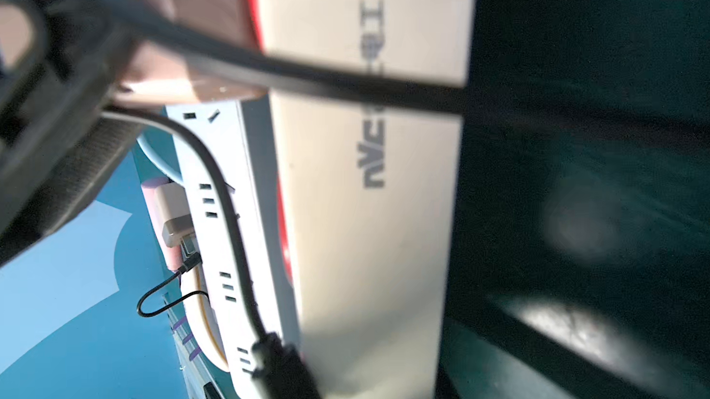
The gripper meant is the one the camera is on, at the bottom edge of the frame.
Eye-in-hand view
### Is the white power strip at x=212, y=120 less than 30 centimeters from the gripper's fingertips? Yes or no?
Yes

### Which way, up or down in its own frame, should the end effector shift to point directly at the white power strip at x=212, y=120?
Up

